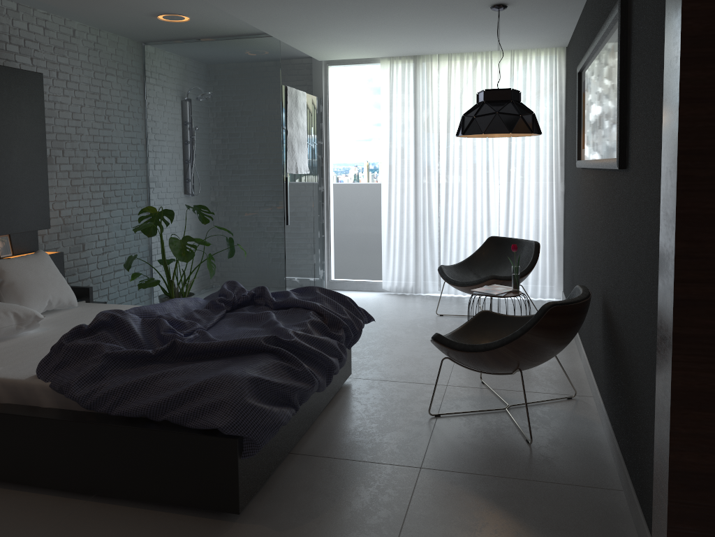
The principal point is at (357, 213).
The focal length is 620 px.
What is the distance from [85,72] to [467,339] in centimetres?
376

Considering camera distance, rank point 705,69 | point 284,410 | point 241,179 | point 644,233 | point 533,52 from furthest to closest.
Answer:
point 533,52, point 241,179, point 284,410, point 644,233, point 705,69

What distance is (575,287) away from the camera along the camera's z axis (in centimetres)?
344

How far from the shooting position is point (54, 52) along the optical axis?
4756 mm

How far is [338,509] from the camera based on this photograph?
8.06ft

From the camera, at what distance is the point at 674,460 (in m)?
0.98

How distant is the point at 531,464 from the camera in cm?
281

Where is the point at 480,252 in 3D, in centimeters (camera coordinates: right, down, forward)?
(116, 37, 582)

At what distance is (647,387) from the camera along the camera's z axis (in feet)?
7.11

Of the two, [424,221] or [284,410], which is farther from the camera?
[424,221]

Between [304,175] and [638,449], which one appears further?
[304,175]

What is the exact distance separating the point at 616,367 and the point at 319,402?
4.95 feet

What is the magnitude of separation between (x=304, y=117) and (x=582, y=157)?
2.82 m

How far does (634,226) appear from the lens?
2.44 meters

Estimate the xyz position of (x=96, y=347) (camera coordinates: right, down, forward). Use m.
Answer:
(-1.16, 0.60, 2.75)

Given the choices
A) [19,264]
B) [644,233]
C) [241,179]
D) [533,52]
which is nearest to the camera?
[644,233]

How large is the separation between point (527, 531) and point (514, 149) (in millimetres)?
4411

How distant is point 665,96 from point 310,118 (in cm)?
545

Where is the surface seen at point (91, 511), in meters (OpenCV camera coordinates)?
(-1.06, 1.19, 2.46)

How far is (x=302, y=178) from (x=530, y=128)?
8.50 ft

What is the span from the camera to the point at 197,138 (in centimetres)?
580

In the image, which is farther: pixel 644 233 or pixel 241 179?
pixel 241 179

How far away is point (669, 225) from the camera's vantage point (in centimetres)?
99
